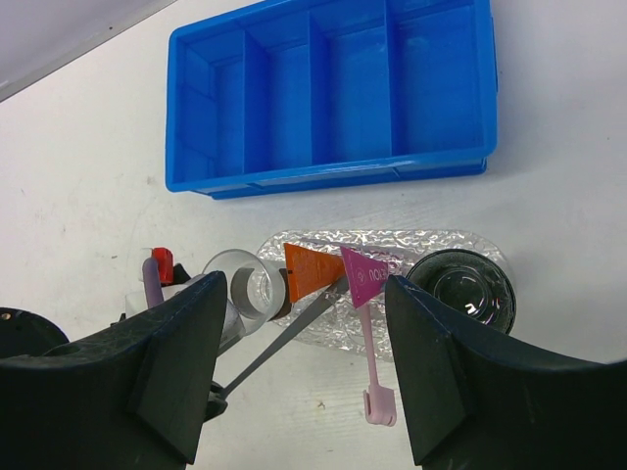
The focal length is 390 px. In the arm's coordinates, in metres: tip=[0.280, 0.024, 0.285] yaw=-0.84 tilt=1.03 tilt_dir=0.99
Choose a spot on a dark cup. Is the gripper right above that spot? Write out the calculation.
Dark cup: pixel (460, 289)
Where the gripper would land: (410, 278)
Offset right in the picture ≈ 0.051 m
Offset up in the picture ≈ -0.009 m
Picture right, in the arm's axes = (cos(yaw), sin(yaw)) = (cos(-0.84), sin(-0.84)) = (0.667, -0.745)
Picture up, in the arm's axes = (-sin(yaw), cos(yaw)) = (0.745, 0.667)
Move = offset right × picture right + offset up × picture up = 0.051 × (0.667, -0.745) + (-0.009) × (0.745, 0.667) = (0.027, -0.044) m
Goal = tip + move = (0.280, 0.024) + (0.027, -0.044) = (0.307, -0.020) m
Distance to move = √(0.027² + (-0.044)²) = 0.052 m
Lined up (within 0.02 m)? 0.052 ≥ 0.02, so no
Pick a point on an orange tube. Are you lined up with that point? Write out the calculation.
Orange tube: pixel (309, 269)
Where the gripper would land: (410, 278)
Offset right in the picture ≈ -0.064 m
Offset up in the picture ≈ 0.008 m
Picture right, in the arm's axes = (cos(yaw), sin(yaw)) = (cos(-0.84), sin(-0.84)) = (0.667, -0.745)
Picture up, in the arm's axes = (-sin(yaw), cos(yaw)) = (0.745, 0.667)
Move = offset right × picture right + offset up × picture up = -0.064 × (0.667, -0.745) + 0.008 × (0.745, 0.667) = (-0.037, 0.053) m
Goal = tip + move = (0.280, 0.024) + (-0.037, 0.053) = (0.243, 0.077) m
Distance to move = √((-0.037)² + 0.053²) = 0.065 m
Lined up (within 0.02 m)? 0.065 ≥ 0.02, so no
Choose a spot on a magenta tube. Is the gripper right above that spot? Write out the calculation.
Magenta tube: pixel (364, 274)
Where the gripper would land: (410, 278)
Offset right in the picture ≈ -0.017 m
Offset up in the picture ≈ 0.004 m
Picture right, in the arm's axes = (cos(yaw), sin(yaw)) = (cos(-0.84), sin(-0.84)) = (0.667, -0.745)
Picture up, in the arm's axes = (-sin(yaw), cos(yaw)) = (0.745, 0.667)
Move = offset right × picture right + offset up × picture up = -0.017 × (0.667, -0.745) + 0.004 × (0.745, 0.667) = (-0.008, 0.015) m
Goal = tip + move = (0.280, 0.024) + (-0.008, 0.015) = (0.272, 0.039) m
Distance to move = √((-0.008)² + 0.015²) = 0.017 m
Lined up (within 0.02 m)? 0.017 < 0.02, so yes
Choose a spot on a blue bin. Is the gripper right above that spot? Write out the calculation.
Blue bin: pixel (333, 97)
Where the gripper would land: (410, 278)
Offset right in the picture ≈ -0.083 m
Offset up in the picture ≈ 0.211 m
Picture right, in the arm's axes = (cos(yaw), sin(yaw)) = (cos(-0.84), sin(-0.84)) = (0.667, -0.745)
Picture up, in the arm's axes = (-sin(yaw), cos(yaw)) = (0.745, 0.667)
Move = offset right × picture right + offset up × picture up = -0.083 × (0.667, -0.745) + 0.211 × (0.745, 0.667) = (0.102, 0.203) m
Goal = tip + move = (0.280, 0.024) + (0.102, 0.203) = (0.382, 0.227) m
Distance to move = √(0.102² + 0.203²) = 0.227 m
Lined up (within 0.02 m)? 0.227 ≥ 0.02, so no
